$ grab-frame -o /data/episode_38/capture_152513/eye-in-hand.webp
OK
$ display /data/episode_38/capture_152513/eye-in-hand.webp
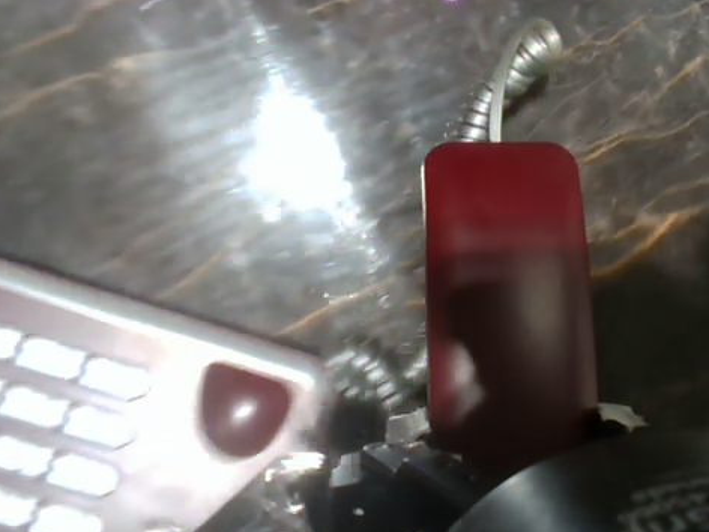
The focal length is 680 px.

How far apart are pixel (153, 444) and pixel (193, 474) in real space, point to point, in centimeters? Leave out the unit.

1.8

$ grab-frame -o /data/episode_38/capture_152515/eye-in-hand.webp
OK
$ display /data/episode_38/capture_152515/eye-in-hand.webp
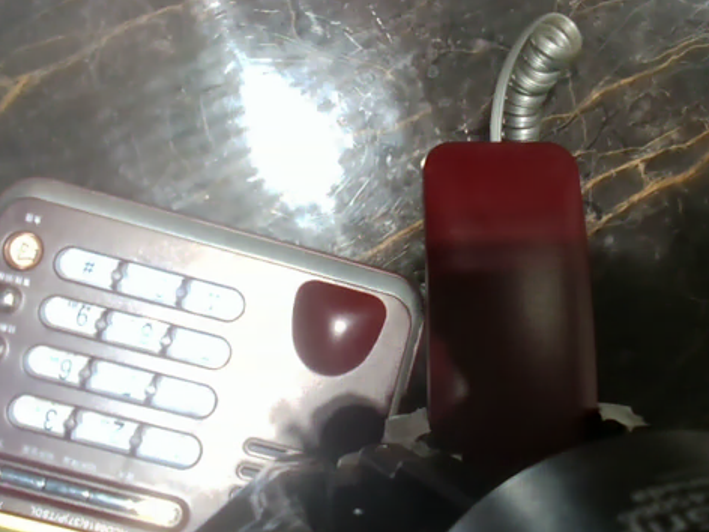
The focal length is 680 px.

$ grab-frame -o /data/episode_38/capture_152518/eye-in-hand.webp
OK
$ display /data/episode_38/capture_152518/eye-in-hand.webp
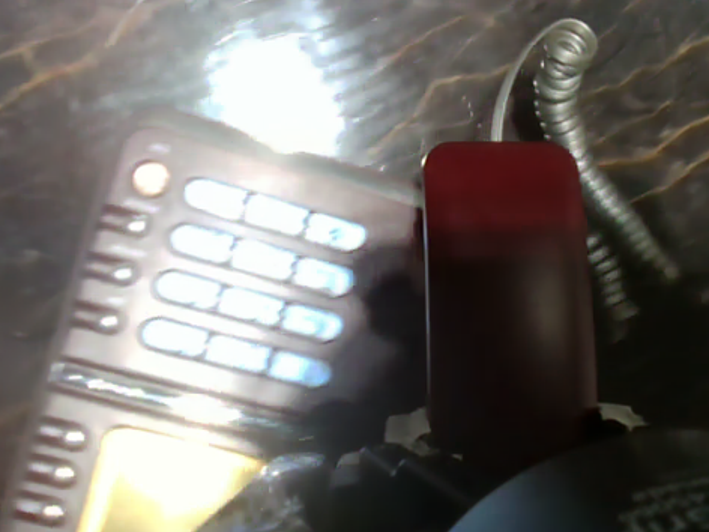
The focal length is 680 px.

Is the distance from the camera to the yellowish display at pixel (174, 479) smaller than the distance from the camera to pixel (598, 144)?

Yes.

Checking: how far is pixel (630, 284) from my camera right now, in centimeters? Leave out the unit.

30.5

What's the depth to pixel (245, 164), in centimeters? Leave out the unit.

26.4

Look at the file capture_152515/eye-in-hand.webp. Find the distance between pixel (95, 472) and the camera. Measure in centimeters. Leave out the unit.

24.9

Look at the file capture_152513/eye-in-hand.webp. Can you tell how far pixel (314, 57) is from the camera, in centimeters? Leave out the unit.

27.4

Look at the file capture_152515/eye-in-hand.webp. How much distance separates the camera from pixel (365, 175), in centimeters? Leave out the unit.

28.6

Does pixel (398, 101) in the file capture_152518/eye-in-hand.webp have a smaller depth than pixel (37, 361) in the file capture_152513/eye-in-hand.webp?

No.

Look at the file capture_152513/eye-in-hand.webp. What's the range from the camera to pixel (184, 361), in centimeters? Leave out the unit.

25.6

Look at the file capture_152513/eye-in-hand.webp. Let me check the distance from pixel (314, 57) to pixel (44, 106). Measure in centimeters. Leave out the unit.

10.9

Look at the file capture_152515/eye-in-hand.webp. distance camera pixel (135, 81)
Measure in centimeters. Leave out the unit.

28.3

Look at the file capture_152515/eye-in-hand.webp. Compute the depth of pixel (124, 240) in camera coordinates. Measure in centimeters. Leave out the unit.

25.9

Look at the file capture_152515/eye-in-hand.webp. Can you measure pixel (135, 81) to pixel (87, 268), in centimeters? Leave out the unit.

8.0

